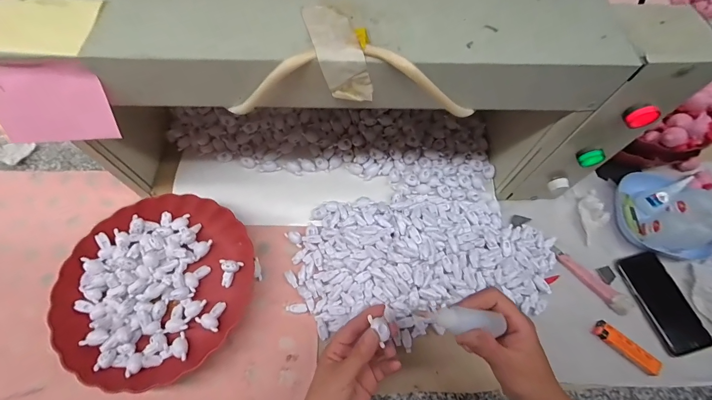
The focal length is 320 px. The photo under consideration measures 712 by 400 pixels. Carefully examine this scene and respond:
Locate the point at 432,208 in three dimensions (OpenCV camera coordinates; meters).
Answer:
(0.119, 0.013, 0.499)

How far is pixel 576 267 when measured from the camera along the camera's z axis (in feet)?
1.57

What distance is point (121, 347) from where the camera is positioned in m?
0.41

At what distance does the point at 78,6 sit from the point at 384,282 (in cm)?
43.0

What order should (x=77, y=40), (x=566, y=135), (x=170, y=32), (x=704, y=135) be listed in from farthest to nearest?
(x=704, y=135), (x=566, y=135), (x=170, y=32), (x=77, y=40)

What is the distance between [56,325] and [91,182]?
0.22 meters

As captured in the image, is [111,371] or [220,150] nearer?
[111,371]

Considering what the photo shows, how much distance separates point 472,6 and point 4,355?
693 millimetres

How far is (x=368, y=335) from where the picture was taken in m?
0.33

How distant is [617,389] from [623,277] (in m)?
0.15

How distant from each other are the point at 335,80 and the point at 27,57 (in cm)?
26.1

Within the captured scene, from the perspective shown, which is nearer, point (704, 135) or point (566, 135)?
point (566, 135)

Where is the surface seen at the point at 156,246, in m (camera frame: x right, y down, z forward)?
(-0.282, 0.066, 0.458)

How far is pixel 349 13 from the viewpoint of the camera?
305 mm

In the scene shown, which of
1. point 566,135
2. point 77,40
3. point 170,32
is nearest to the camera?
point 77,40

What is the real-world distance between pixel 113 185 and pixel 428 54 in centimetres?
51.9

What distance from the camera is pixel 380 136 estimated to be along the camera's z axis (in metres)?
0.54

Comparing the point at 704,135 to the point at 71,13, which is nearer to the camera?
the point at 71,13

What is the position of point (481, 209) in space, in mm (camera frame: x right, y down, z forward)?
(195, 15, 503)

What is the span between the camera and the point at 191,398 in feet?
1.31

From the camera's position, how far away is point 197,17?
340 millimetres

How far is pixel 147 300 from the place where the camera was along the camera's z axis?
43.2cm

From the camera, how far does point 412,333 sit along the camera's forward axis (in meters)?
0.43
